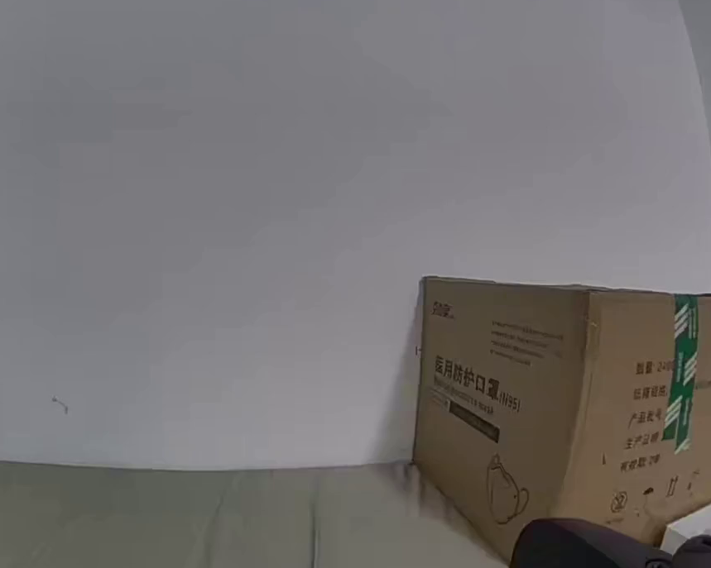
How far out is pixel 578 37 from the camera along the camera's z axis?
4.489 ft

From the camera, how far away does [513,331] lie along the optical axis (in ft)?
2.769

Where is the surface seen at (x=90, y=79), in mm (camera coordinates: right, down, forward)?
(-629, -526, 968)

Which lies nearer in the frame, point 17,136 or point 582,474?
point 582,474

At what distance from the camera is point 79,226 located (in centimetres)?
97.6

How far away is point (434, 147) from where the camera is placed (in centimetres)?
123.2

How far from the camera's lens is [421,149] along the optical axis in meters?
1.222

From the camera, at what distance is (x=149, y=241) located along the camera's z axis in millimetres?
1029

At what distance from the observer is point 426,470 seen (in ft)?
3.739

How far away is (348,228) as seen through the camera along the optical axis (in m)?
1.172

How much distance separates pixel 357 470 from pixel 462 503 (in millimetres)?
306

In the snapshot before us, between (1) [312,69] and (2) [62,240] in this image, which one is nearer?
(2) [62,240]

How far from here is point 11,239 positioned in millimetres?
921

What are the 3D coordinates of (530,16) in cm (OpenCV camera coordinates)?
(59.9, -84.0, 131.5)

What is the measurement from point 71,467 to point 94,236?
23.22 inches

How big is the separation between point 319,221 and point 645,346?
2.529ft

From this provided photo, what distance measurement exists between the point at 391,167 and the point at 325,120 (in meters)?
0.205

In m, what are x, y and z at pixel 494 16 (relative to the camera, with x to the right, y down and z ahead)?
(0.463, -0.806, 1.278)

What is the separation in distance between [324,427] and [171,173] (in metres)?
0.740

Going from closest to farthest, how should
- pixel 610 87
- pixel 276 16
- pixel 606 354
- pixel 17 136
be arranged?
pixel 606 354 < pixel 17 136 < pixel 276 16 < pixel 610 87

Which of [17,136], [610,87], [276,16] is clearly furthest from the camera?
[610,87]

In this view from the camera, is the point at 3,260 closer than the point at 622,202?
Yes

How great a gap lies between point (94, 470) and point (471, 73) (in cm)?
146.8
